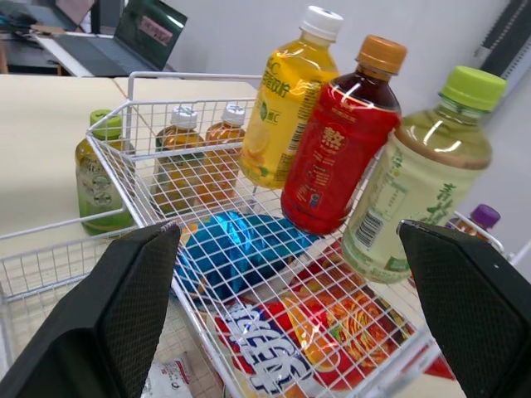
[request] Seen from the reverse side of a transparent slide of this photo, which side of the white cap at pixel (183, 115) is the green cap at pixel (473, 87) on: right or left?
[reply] Left.
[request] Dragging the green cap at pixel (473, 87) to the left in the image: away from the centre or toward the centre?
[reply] Toward the centre.
